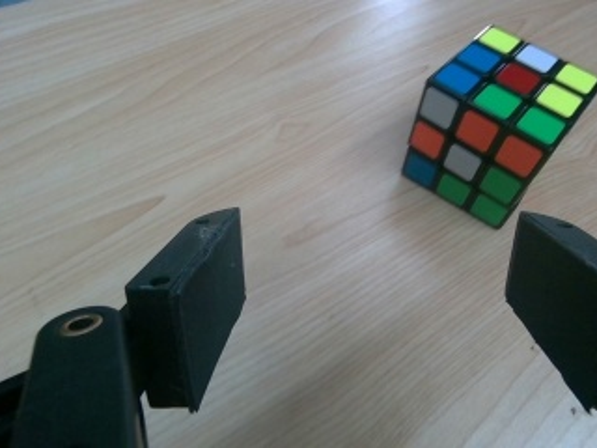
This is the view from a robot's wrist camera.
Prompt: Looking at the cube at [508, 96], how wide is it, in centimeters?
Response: 5.5

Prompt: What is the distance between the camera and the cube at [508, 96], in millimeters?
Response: 160

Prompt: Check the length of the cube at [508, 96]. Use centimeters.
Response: 7.7

